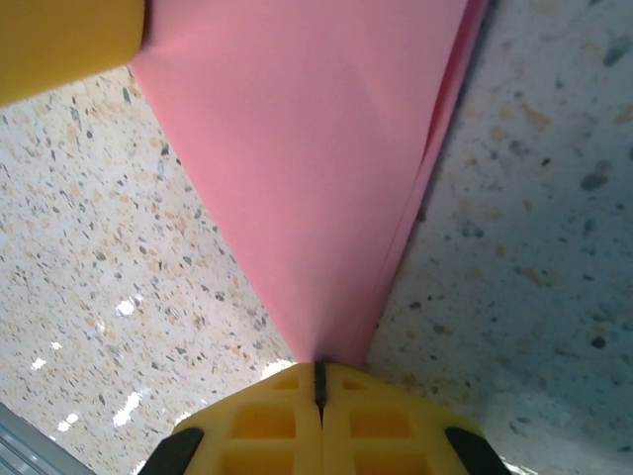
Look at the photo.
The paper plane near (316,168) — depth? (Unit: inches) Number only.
2.8
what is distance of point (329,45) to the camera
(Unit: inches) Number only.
2.5
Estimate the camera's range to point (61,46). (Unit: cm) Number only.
6.1
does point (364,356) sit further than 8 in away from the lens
No
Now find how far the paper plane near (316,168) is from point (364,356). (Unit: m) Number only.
0.042
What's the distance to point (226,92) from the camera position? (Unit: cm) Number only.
7.5
